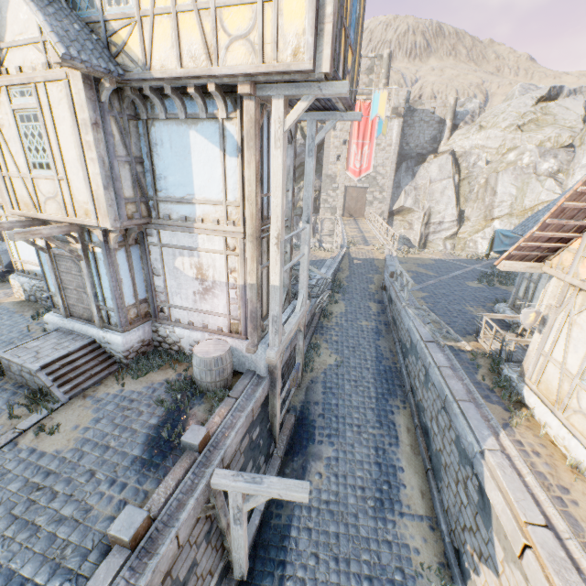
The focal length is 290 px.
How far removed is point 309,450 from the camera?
9.38 metres

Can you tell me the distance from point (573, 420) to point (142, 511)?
8586 millimetres

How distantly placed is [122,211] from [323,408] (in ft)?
29.1

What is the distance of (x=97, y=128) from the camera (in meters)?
6.11

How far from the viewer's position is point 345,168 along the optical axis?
1467 inches

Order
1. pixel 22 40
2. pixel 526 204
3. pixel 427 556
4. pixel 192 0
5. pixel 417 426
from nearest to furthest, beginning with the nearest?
pixel 192 0, pixel 22 40, pixel 427 556, pixel 417 426, pixel 526 204

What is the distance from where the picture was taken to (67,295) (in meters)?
8.59

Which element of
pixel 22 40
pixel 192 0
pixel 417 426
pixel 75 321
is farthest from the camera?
pixel 417 426

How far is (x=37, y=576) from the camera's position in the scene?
161 inches

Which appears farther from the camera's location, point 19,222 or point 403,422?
point 403,422

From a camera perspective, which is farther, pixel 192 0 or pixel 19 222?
pixel 19 222

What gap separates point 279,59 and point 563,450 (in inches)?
380

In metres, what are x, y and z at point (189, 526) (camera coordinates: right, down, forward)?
(-1.75, 3.93, 4.95)

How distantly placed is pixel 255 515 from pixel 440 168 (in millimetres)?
40796

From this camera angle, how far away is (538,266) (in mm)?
7262

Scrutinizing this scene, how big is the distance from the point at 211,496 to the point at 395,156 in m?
39.7

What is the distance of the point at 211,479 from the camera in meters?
5.34

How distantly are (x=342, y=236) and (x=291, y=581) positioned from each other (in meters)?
23.7

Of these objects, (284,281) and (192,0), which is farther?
(284,281)

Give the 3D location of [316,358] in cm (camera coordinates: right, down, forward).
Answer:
(103, 288, 1288)

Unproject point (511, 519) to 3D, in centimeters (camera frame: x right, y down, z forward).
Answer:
(374, 388, 502)

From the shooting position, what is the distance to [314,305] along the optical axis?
13086 millimetres

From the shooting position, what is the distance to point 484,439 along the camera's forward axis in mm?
6352
